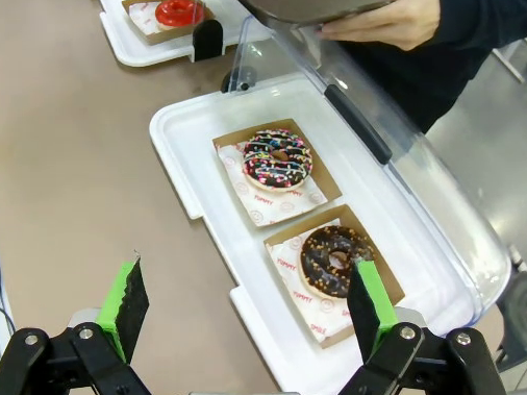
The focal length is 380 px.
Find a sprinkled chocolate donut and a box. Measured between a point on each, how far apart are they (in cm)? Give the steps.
Sprinkled chocolate donut: at (276, 156), depth ≈ 49.5 cm
Box: at (314, 309), depth ≈ 41.9 cm
Difference in the image plane ≈ 18.5 cm
Depth difference = 49.5 − 41.9 = 7.6 cm
Total distance = √(difference in the image plane² + depth difference²) = √(18.5² + 7.6²) = 20.0 cm
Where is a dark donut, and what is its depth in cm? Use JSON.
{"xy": [336, 240], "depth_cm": 44.3}
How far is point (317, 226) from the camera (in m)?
0.471
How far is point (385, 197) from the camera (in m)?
0.522
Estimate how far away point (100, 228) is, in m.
0.451
